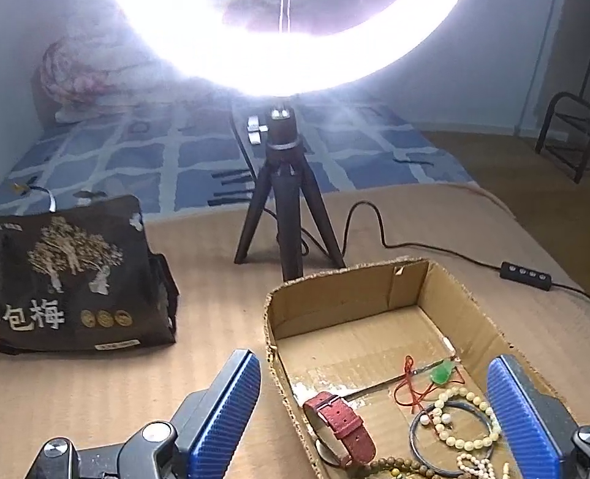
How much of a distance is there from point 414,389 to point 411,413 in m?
0.023

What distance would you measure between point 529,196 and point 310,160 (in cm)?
106.1

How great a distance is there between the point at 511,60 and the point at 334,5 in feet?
6.084

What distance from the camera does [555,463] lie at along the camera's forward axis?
55 millimetres

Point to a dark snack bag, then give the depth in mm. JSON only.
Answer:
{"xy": [57, 283], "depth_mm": 288}

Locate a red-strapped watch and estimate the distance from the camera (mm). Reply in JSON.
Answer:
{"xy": [343, 427], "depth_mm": 212}

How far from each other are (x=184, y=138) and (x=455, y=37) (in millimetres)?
1386

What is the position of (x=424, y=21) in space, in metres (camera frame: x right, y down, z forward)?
(0.085, -0.159, 0.226)

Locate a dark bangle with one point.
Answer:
(431, 452)

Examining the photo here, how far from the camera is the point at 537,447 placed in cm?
6.4

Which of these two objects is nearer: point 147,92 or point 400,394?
point 400,394

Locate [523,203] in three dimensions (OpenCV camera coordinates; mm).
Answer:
(844, -148, 1220)

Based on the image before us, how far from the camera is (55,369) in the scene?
303mm

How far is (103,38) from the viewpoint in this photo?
0.790m

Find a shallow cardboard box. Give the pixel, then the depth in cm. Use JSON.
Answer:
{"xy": [464, 299], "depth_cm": 30.4}

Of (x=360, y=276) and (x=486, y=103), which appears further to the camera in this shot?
(x=486, y=103)

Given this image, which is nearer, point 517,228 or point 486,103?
point 517,228

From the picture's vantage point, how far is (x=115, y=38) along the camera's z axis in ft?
2.633

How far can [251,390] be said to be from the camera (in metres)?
0.109

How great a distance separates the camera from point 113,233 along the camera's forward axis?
0.277 meters

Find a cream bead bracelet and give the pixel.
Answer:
(470, 421)

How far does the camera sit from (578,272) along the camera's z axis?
907mm

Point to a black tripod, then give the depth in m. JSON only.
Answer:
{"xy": [287, 216], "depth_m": 0.318}
